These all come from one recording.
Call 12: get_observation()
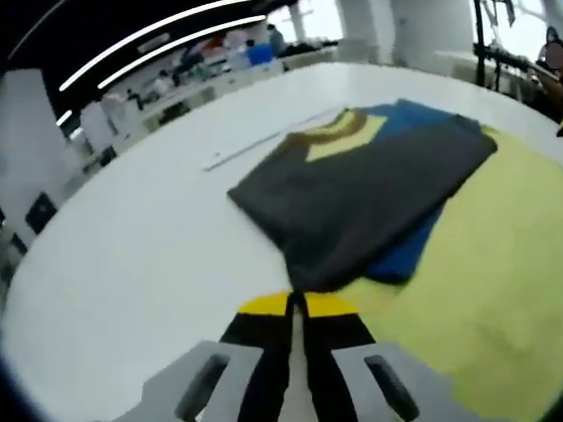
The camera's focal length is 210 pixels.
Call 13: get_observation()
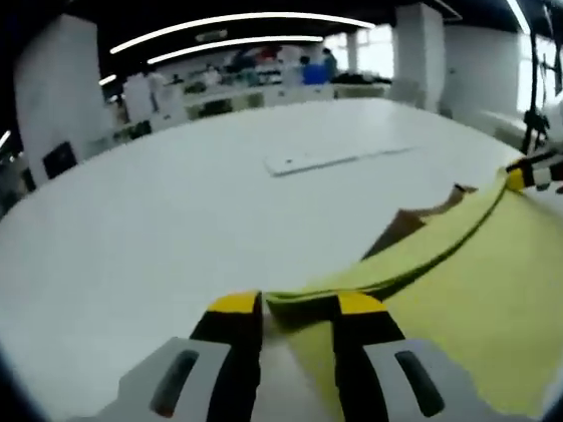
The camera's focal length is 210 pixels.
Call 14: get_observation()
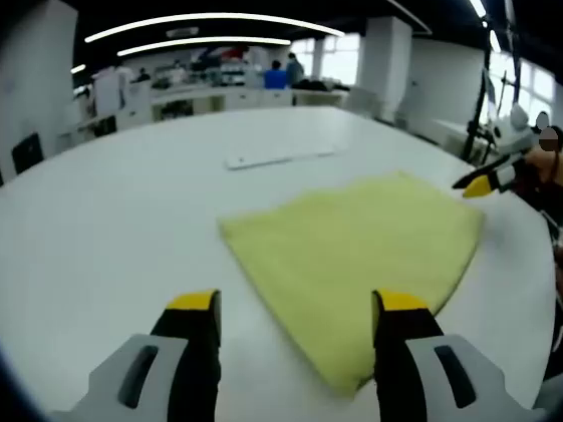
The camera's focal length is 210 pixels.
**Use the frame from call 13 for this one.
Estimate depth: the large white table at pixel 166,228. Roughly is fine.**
~20 cm

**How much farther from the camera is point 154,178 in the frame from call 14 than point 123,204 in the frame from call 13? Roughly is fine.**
8 cm

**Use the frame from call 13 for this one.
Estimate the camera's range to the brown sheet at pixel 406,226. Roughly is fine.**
~16 cm

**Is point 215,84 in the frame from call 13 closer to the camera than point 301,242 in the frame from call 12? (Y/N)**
N

